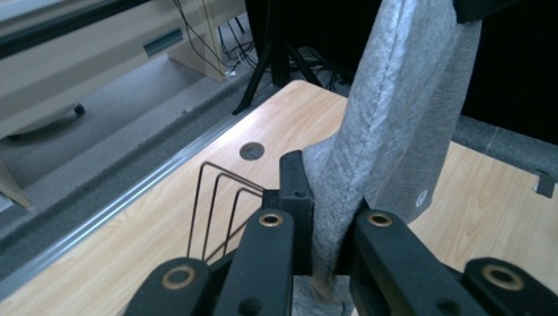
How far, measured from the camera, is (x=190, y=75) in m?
1.84

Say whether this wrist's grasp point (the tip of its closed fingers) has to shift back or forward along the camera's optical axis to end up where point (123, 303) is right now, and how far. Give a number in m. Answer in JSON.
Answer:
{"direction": "forward", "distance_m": 0.279}

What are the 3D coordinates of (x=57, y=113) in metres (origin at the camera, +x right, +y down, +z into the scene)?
(-1.214, -0.242, 1.547)

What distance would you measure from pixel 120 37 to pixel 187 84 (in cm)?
56.2

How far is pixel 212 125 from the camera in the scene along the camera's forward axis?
1519mm

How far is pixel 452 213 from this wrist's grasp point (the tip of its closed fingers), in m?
0.42

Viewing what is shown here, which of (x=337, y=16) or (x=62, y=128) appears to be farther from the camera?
(x=62, y=128)

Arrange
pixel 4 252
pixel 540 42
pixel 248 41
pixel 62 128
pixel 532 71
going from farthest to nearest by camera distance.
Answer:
pixel 248 41 → pixel 62 128 → pixel 4 252 → pixel 532 71 → pixel 540 42

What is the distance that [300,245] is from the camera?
3.31 inches

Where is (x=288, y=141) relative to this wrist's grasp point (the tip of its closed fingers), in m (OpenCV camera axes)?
(0.009, -0.041, 0.460)

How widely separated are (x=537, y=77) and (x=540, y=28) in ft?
0.61

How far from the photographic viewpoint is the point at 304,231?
3.31 inches

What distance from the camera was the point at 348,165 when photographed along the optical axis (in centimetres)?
7.6

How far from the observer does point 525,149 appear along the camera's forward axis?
1.25 meters

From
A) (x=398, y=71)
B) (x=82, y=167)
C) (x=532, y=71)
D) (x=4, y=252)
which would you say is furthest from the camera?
(x=82, y=167)

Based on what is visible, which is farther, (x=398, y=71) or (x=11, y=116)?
(x=11, y=116)

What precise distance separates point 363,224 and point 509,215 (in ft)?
1.63

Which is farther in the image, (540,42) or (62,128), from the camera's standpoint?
(62,128)

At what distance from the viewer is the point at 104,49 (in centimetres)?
120.4

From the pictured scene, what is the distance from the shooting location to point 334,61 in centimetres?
158.3

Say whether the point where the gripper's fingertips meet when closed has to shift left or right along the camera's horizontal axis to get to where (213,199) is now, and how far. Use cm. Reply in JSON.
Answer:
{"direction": "left", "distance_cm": 12.2}

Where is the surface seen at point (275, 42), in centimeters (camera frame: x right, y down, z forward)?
(-1.9, -58.9, 145.7)

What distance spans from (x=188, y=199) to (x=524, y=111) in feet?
4.41

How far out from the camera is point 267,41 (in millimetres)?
1465

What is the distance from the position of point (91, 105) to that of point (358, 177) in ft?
6.56

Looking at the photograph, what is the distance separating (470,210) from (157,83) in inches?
71.34

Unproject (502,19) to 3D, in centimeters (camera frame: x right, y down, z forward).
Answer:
(76.6, -47.9, 97.6)
